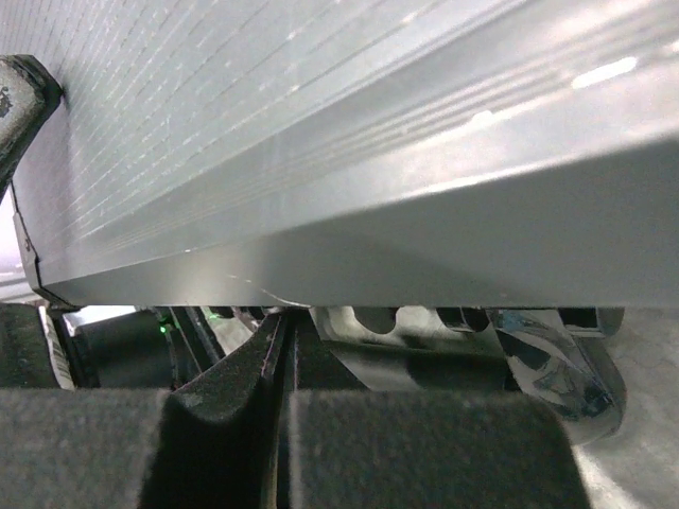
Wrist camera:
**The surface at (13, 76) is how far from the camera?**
10.3 centimetres

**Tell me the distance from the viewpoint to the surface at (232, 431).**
4.3 centimetres

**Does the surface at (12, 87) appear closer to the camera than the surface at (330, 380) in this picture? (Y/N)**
N

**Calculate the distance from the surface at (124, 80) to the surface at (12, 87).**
4.3 centimetres

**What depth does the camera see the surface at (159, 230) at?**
8.4 centimetres

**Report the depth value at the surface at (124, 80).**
8.4 centimetres

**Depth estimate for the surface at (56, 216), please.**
14.5 centimetres

